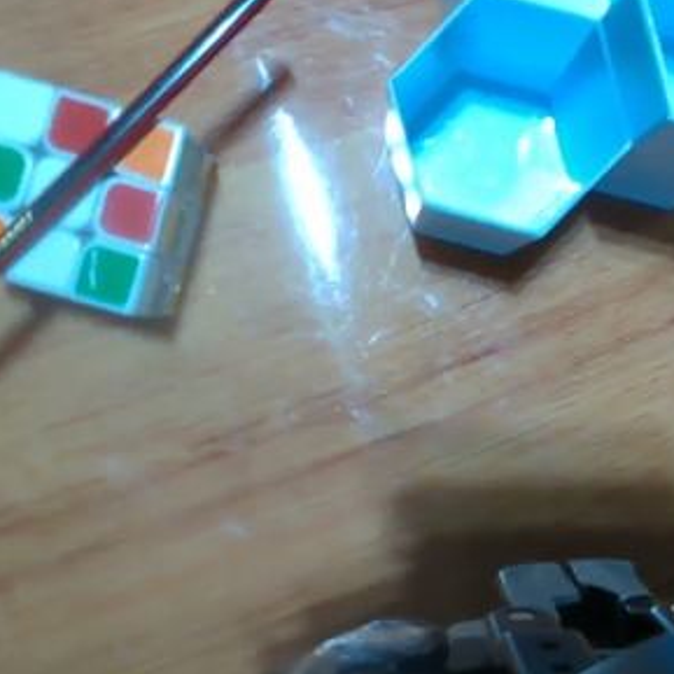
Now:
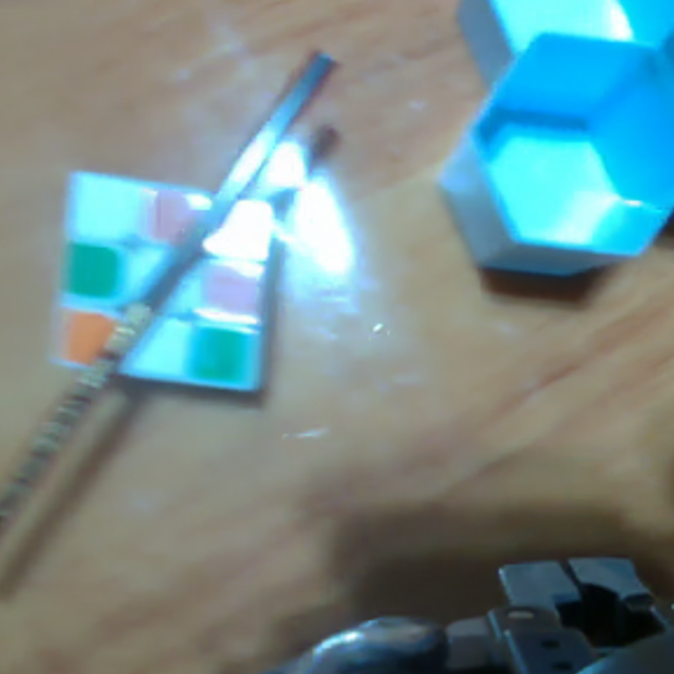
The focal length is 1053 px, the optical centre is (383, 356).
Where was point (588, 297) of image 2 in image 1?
[524, 280]
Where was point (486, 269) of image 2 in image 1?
[417, 234]
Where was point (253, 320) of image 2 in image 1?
[149, 247]
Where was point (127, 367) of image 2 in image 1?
[12, 274]
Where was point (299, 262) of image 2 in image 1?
[228, 199]
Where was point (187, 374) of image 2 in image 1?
[73, 290]
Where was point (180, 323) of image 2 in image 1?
[72, 237]
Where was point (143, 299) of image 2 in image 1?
[31, 206]
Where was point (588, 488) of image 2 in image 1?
[491, 476]
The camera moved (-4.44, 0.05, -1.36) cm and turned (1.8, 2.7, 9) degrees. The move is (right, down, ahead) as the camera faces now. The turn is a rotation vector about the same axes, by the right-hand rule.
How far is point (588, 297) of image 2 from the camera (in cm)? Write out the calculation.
Match in image 1: (524, 280)
Lens distortion: small
Without the rotation = (524, 280) rotated by (-1.8, -2.7, -9) degrees = (463, 296)
Shift in x = 463 − 588 = -125 px
Pixels from centre = 463 − 383 = 80 px
Depth = (focal length × move right − pixels from centre × move ahead) / shift = (1053 × (-4.44) − 80 × (-1.36)) / (-125) = (-4675.32 − (-108.8)) / (-125) = -4566.52 / (-125) = 36.5 cm
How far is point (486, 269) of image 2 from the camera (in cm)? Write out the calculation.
Match in image 1: (417, 234)
Lens distortion: small
Without the rotation = (417, 234) rotated by (-1.8, -2.7, -9) degrees = (351, 267)
Shift in x = 351 − 486 = -135 px
Pixels from centre = 351 − 383 = -32 px
Depth = (focal length × move right − pixels from centre × move ahead) / shift = (1053 × (-4.44) − (-32) × (-1.36)) / (-135) = (-4675.32 − 43.52) / (-135) = -4718.84 / (-135) = 35.0 cm
